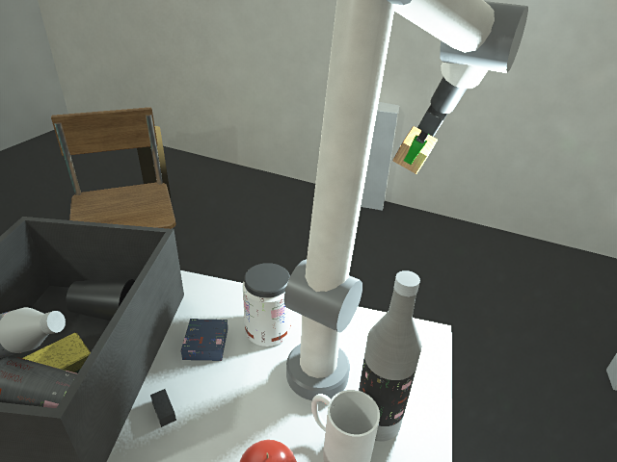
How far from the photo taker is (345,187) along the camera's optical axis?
572mm

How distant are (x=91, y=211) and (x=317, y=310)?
1.74 metres

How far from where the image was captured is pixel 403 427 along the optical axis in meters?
0.72

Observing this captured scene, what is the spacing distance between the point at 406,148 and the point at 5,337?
708 mm

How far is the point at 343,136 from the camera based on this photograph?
1.773ft

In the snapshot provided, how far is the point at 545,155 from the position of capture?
2566 millimetres

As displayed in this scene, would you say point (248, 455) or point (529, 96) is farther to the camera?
point (529, 96)

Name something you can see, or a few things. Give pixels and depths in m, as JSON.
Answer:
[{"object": "mug", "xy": [351, 420], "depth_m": 0.686}, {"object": "jar", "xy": [266, 304], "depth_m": 0.783}, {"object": "box", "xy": [204, 340], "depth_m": 0.824}, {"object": "can", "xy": [32, 382], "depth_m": 0.632}]

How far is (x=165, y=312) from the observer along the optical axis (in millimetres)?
852

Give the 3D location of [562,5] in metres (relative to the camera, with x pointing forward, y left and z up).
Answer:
(2.186, -1.231, 1.095)

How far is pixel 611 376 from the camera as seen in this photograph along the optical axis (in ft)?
6.37

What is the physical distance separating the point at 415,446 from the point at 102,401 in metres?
0.47

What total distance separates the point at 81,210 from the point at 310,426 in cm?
174.7

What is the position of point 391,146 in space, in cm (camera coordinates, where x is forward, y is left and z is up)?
(277.4, -51.3, 51.9)

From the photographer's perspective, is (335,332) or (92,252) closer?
(335,332)

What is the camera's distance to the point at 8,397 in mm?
626

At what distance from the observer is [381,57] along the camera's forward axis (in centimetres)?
50.6

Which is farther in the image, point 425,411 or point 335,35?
point 425,411
